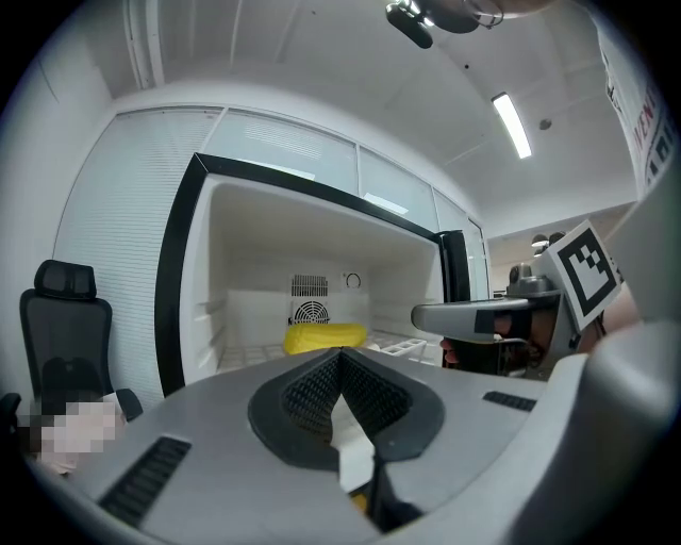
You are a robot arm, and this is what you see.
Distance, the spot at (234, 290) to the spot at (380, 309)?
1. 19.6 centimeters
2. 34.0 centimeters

2. 34.0 centimeters

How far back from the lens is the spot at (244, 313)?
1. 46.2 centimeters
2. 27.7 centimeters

2. 27.7 centimeters

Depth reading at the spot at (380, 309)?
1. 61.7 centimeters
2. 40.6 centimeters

2. 40.6 centimeters

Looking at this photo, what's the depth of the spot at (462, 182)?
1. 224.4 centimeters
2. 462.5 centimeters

1. 224.4 centimeters

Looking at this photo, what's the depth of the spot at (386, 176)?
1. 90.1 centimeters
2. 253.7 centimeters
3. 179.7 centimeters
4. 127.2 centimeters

4. 127.2 centimeters

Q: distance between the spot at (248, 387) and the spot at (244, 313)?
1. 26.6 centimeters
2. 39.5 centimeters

1. 26.6 centimeters

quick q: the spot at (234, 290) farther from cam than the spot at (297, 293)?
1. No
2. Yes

1. No

